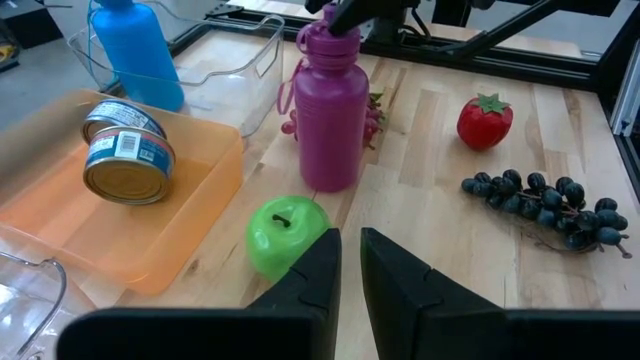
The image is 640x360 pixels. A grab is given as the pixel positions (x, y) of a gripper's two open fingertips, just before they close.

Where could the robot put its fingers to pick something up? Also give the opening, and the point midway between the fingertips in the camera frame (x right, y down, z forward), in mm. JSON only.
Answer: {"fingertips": [[451, 114], [515, 136]], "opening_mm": 84, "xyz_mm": [212, -77, 428]}

